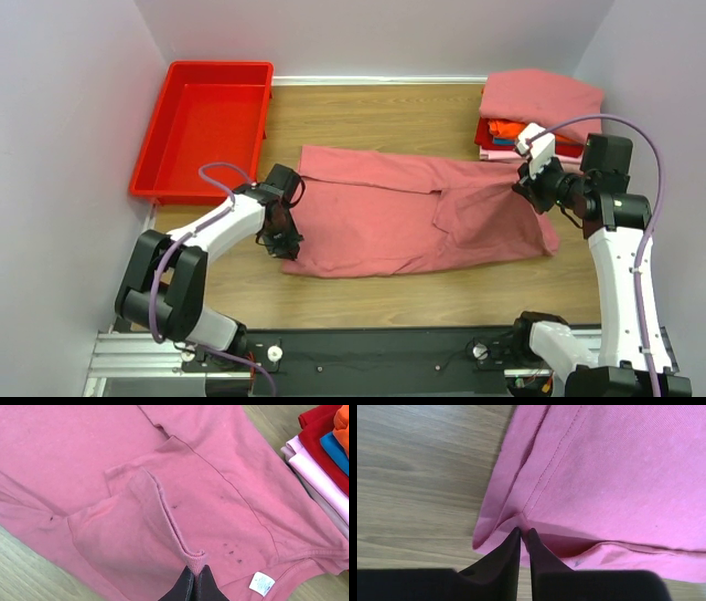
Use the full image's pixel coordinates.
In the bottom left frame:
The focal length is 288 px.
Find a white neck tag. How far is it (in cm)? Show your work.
Pixel: (262, 584)
Opposite edges: (252, 578), (270, 588)
Size in the image = sqrt((270 - 252)^2 + (588 - 578)^2) = 21 px
Actual size: about 2.7 cm
Distance from the camera = focal length * actual size / size in the image = 288 * 2.7 / 21 = 37.0 cm
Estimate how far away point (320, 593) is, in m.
0.401
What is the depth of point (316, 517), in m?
0.343
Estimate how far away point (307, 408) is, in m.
0.409
